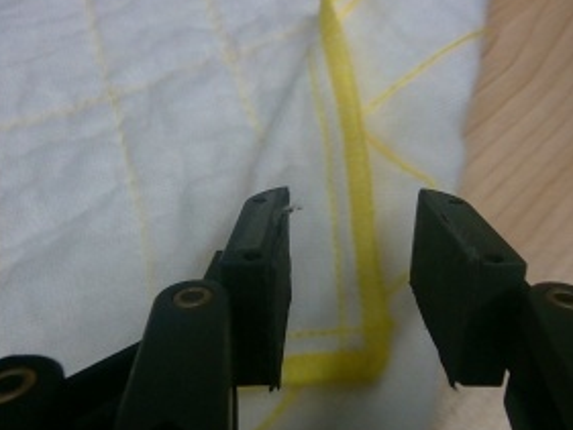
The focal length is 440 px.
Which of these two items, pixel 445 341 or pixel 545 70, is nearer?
pixel 445 341

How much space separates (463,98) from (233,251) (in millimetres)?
112

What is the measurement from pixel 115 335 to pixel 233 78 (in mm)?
97

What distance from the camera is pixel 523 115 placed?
148 millimetres

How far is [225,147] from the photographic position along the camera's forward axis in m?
0.154

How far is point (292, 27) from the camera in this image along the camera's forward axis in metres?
0.174

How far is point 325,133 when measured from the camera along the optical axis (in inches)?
5.99

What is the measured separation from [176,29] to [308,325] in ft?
0.422

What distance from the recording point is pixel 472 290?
72mm

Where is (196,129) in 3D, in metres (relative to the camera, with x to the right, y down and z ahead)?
(-0.031, -0.030, 0.158)

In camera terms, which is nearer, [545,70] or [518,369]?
[518,369]

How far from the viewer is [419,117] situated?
0.151m

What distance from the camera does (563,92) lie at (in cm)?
15.0

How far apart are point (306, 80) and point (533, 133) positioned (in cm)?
8.1

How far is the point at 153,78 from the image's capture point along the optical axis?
0.169 m

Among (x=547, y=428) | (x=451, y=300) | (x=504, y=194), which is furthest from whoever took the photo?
(x=504, y=194)

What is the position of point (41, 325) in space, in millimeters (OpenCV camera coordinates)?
(-72, 33, 135)

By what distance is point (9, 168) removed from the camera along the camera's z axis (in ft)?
0.519

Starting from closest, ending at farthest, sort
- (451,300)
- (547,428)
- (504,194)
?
(547,428)
(451,300)
(504,194)

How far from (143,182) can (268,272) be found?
88 millimetres

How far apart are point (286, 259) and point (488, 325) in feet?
0.149

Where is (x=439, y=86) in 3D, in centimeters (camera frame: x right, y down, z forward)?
(5.5, -4.6, 15.5)

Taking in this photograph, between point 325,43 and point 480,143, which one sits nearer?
point 480,143
